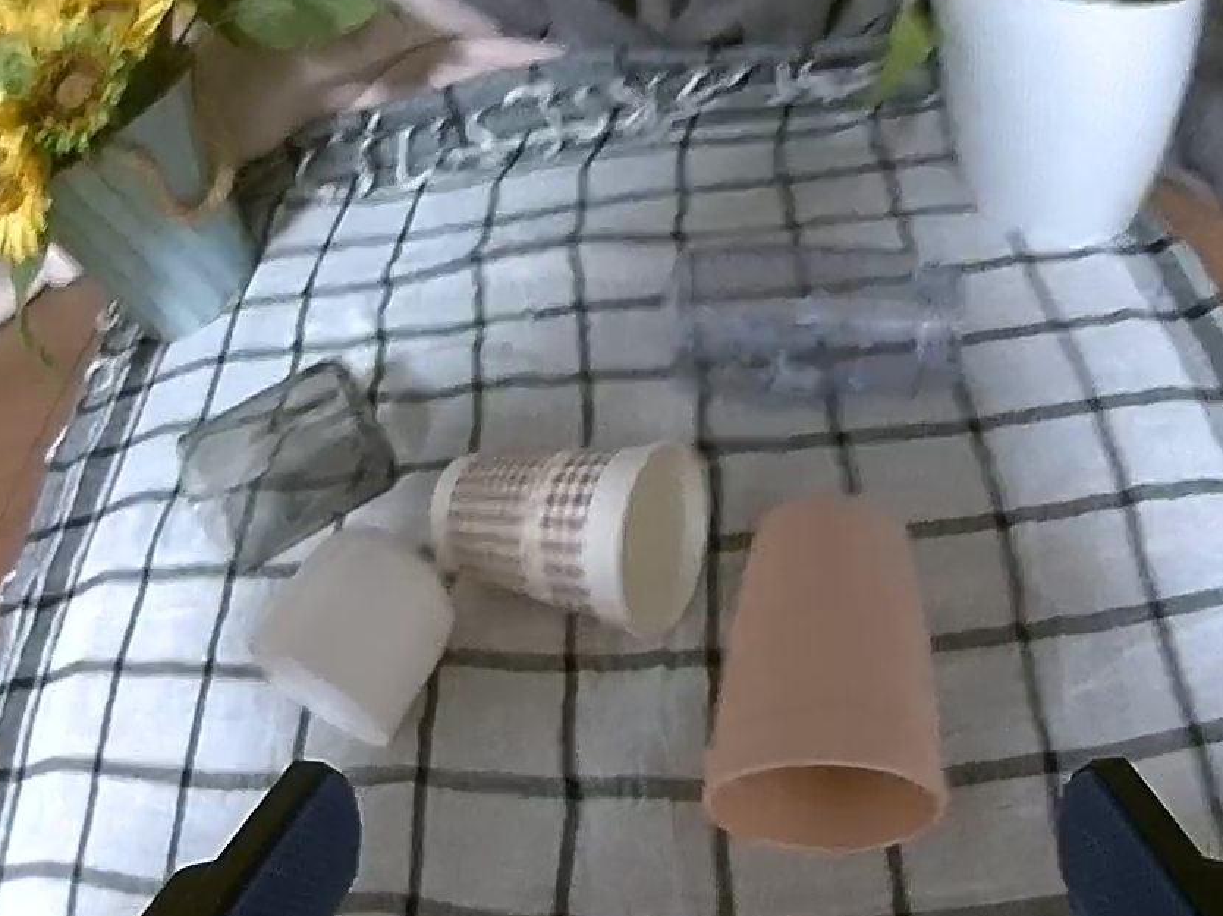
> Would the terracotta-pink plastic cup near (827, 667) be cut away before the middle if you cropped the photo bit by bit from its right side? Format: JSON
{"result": "yes"}
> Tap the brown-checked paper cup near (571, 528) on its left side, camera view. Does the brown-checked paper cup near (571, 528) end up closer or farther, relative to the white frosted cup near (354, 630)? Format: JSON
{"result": "farther"}
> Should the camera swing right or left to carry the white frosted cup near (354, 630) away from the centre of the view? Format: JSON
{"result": "right"}
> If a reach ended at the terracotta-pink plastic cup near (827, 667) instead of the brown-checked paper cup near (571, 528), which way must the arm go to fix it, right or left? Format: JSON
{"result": "left"}
